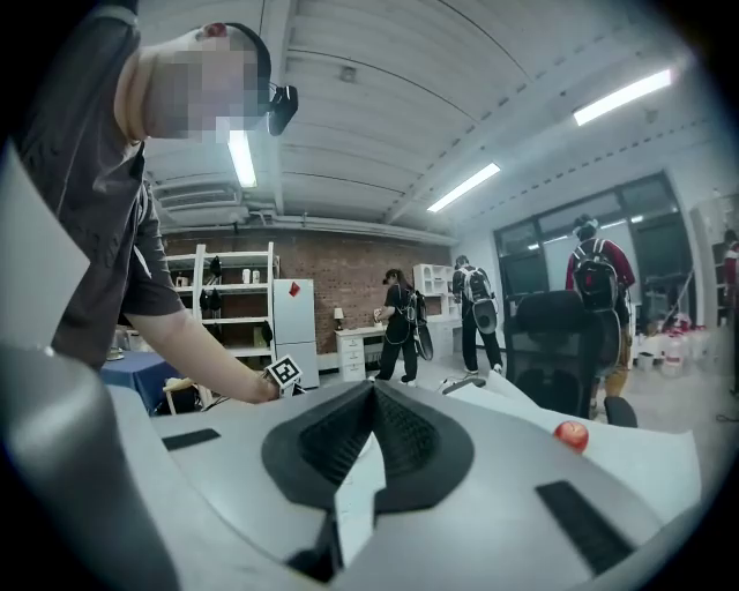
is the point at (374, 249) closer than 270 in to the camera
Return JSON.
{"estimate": true}
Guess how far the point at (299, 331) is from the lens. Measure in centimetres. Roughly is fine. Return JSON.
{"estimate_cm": 217}
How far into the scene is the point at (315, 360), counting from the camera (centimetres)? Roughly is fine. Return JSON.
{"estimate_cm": 221}
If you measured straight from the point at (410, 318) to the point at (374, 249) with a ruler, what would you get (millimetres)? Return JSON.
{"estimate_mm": 1802}
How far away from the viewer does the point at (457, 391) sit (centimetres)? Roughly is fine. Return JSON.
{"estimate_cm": 55}
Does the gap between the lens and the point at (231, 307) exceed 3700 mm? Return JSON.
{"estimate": false}
